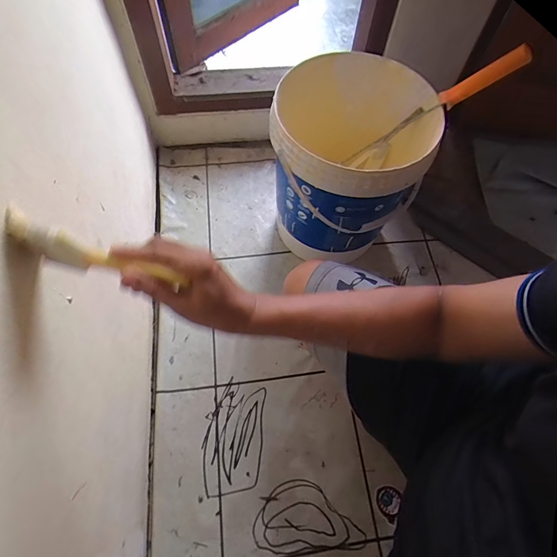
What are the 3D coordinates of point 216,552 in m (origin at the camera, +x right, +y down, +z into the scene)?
(-0.115, 0.505, 0.670)

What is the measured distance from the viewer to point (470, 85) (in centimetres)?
61.1

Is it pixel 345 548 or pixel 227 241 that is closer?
pixel 345 548

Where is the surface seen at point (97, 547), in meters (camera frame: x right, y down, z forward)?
(-0.246, 0.366, 0.495)

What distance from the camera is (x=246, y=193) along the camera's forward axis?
3.516 ft

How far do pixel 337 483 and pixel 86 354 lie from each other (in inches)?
21.35

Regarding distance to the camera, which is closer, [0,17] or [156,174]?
[0,17]

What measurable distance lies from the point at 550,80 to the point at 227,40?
902 millimetres

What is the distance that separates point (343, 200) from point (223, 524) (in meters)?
0.65

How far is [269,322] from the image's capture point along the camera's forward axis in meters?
0.40

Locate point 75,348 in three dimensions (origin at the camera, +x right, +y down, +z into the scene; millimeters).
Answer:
(-275, 95, 492)

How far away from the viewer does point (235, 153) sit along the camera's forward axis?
1132 millimetres

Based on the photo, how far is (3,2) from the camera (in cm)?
40.8

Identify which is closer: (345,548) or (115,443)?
(115,443)

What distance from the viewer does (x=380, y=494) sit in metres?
0.73

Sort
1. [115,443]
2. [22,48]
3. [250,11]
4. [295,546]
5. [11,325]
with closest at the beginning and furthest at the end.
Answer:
[11,325]
[22,48]
[115,443]
[295,546]
[250,11]

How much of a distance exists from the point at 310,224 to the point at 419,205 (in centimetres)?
38.8

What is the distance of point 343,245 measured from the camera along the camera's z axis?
33.55 inches

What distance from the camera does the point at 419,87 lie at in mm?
740

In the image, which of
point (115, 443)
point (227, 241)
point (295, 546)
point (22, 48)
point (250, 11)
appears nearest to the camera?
point (22, 48)

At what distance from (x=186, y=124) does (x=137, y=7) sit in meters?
0.31

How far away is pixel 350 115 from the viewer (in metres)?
0.96

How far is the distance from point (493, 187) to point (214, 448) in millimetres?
1019
